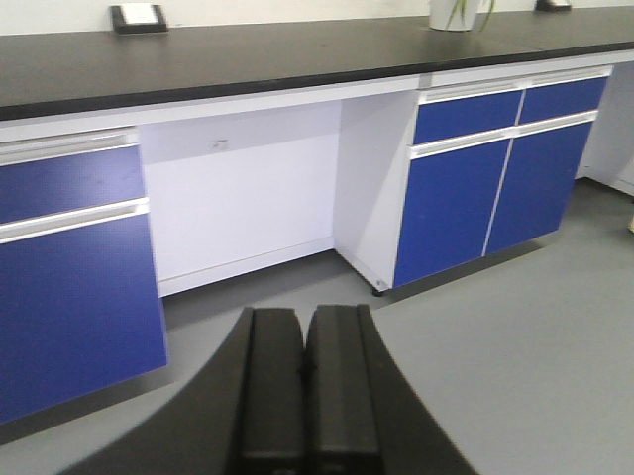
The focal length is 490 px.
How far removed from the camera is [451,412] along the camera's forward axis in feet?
3.847

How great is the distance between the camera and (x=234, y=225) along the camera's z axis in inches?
60.40

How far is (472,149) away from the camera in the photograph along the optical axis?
1.378m

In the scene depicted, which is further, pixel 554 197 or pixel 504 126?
pixel 554 197

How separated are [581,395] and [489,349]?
0.236 m

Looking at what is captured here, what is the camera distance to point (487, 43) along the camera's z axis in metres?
1.373

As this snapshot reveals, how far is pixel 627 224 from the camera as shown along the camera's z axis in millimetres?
2076

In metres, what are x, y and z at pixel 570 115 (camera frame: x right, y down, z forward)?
(0.824, -0.314, 1.535)

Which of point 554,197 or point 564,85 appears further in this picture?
point 554,197

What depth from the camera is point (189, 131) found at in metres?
1.318

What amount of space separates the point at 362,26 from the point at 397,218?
67.0 centimetres

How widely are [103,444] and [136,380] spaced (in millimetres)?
185

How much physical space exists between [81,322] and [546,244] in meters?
1.656

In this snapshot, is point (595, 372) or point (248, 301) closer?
point (595, 372)

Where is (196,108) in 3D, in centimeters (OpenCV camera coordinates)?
(-20.6, -20.3, 92.6)

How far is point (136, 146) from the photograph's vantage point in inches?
36.27

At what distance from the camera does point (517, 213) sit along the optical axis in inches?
64.40

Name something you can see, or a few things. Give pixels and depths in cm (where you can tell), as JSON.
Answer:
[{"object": "white kneehole panel", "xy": [239, 198], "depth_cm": 149.7}, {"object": "long black countertop", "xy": [298, 54]}]
